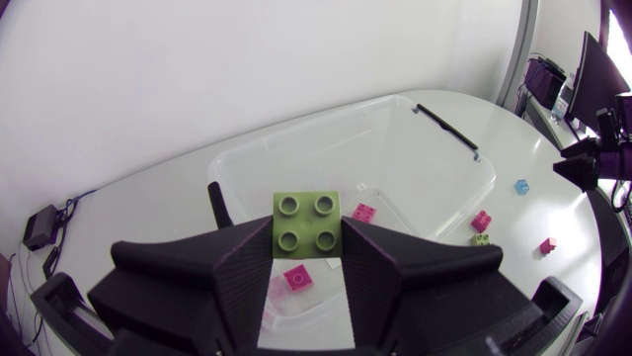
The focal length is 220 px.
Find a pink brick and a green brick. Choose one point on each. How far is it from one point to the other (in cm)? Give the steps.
Pink brick: at (365, 212), depth: about 34.7 cm
Green brick: at (306, 214), depth: about 10.2 cm
Difference across the image: about 11.2 cm
Depth difference = 34.7 - 10.2 = 24.5 cm
Distance = sqrt(difference across the image^2 + depth difference^2) = sqrt(11.2^2 + 24.5^2) = 26.9 cm
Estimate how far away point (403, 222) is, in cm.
35.2
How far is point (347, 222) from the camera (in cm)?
9.0
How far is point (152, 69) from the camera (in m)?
0.358
